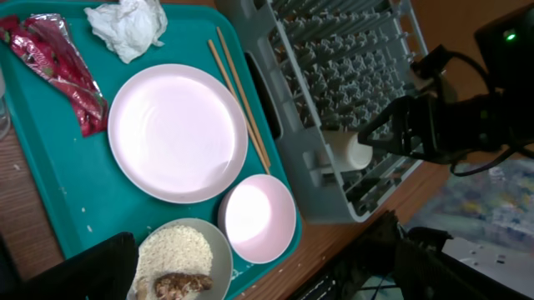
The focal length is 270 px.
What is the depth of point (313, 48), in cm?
55.8
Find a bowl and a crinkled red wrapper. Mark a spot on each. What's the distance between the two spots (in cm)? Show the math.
Bowl: pixel (256, 222), depth ~ 41.3 cm
Crinkled red wrapper: pixel (37, 38), depth ~ 28.0 cm
Gap in the image plane ~ 31.7 cm
Depth gap = 41.3 - 28.0 = 13.3 cm
Total distance = sqrt(gap in the image plane**2 + depth gap**2) = sqrt(31.7**2 + 13.3**2) = 34.4 cm
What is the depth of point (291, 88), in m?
0.413
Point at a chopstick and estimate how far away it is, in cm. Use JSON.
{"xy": [210, 42], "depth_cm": 42.2}
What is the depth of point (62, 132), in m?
0.295
